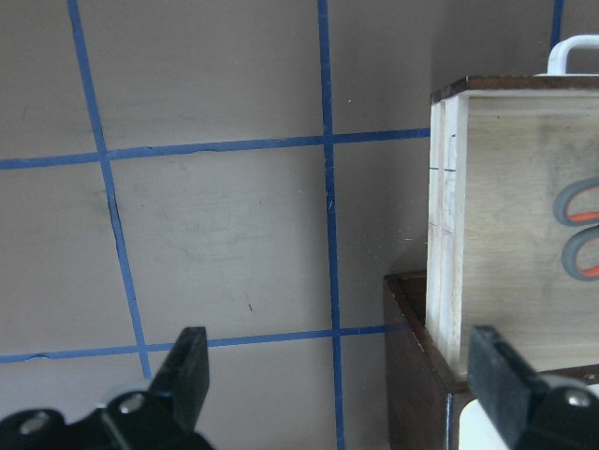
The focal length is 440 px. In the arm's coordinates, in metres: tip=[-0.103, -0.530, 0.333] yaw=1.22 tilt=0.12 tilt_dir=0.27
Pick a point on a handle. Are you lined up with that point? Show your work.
Handle: pixel (585, 41)
Where the gripper would land: (303, 170)
Gap right in the picture ≈ 0.207 m
Gap up in the picture ≈ 0.114 m
Picture right, in the arm's axes = (cos(yaw), sin(yaw)) = (cos(1.22), sin(1.22)) = (0.344, 0.939)
Picture up, in the arm's axes = (-sin(yaw), cos(yaw)) = (-0.939, 0.344)
Move = gap right × picture right + gap up × picture up = 0.207 × (0.344, 0.939) + 0.114 × (-0.939, 0.344) = (-0.036, 0.234) m
New position = tip + move = (-0.103, -0.530) + (-0.036, 0.234) = (-0.139, -0.296) m
Distance to move = √((-0.036)² + 0.234²) = 0.237 m
Lined up (within 0.02 m)? 0.237 ≥ 0.02, so no
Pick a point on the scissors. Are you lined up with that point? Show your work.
Scissors: pixel (575, 191)
Where the gripper would land: (303, 170)
Gap right in the picture ≈ 0.234 m
Gap up in the picture ≈ -0.006 m
Picture right, in the arm's axes = (cos(yaw), sin(yaw)) = (cos(1.22), sin(1.22)) = (0.344, 0.939)
Picture up, in the arm's axes = (-sin(yaw), cos(yaw)) = (-0.939, 0.344)
Move = gap right × picture right + gap up × picture up = 0.234 × (0.344, 0.939) + (-0.006) × (-0.939, 0.344) = (0.086, 0.218) m
New position = tip + move = (-0.103, -0.530) + (0.086, 0.218) = (-0.017, -0.312) m
Distance to move = √(0.086² + 0.218²) = 0.234 m
Lined up (within 0.02 m)? 0.234 ≥ 0.02, so no
